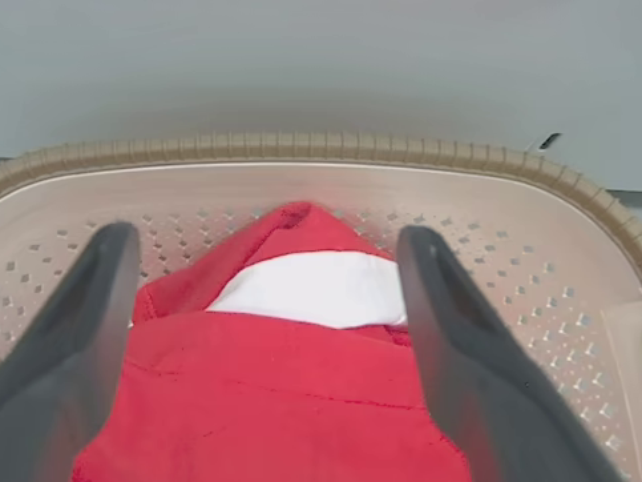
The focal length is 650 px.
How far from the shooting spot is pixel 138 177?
24.4 centimetres

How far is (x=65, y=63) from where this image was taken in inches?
9.46

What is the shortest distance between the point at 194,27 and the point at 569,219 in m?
0.152

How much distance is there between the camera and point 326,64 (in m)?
0.225

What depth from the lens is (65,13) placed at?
0.692 feet

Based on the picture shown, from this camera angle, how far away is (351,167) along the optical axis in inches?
9.71

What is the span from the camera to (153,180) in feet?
0.806

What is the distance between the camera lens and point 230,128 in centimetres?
28.0

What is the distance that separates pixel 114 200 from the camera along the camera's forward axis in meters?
0.253

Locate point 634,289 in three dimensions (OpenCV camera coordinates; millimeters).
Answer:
(114, 17, 245)

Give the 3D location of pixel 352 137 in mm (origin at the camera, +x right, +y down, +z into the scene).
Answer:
(12, -39, 244)

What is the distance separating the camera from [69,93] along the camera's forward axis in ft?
0.860

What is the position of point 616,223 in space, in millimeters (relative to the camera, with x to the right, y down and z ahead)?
(105, -7, 239)
